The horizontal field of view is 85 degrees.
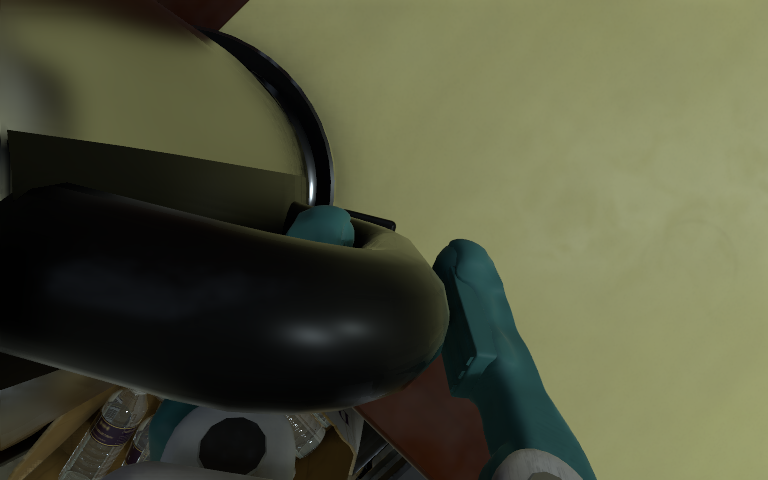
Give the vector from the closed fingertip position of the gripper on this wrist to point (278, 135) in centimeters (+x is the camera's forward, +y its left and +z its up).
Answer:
(4.8, 4.5, 4.7)

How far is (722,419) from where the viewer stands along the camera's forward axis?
30.3 cm

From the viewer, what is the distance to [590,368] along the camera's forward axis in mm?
292

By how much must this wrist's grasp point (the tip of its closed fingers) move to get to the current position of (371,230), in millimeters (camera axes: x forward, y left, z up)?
(41, 7, 8)

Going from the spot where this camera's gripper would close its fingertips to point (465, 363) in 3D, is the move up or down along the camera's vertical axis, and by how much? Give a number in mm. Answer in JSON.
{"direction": "down", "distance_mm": 23}

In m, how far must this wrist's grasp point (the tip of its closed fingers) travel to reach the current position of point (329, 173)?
0.132

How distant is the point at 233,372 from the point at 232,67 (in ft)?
0.440

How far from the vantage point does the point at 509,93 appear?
267 millimetres

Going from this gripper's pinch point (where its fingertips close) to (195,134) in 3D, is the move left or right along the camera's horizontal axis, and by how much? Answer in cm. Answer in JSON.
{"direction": "left", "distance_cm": 4.6}

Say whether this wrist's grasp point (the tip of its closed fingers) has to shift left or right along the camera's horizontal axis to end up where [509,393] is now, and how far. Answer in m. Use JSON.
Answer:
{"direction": "right", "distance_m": 0.023}

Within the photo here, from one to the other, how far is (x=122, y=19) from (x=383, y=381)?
0.086m

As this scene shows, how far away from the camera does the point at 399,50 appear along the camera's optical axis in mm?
260

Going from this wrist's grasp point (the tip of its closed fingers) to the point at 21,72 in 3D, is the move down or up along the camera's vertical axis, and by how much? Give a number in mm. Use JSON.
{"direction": "up", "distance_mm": 27}

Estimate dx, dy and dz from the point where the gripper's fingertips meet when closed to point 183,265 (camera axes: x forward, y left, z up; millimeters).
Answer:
(-73, 26, 2)

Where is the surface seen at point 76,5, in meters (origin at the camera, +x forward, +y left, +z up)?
(0.070, 0.051, 0.039)

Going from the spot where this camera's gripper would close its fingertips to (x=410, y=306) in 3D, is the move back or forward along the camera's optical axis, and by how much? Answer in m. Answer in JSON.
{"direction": "back", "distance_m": 0.060}

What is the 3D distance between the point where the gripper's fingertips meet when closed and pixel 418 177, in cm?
15.5

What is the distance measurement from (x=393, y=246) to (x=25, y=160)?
59mm

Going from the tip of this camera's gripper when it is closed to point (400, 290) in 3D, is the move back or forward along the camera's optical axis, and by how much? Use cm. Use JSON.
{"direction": "back", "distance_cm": 6.0}

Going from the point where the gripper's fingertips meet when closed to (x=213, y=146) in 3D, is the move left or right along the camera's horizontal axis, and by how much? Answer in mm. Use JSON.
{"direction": "left", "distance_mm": 46}
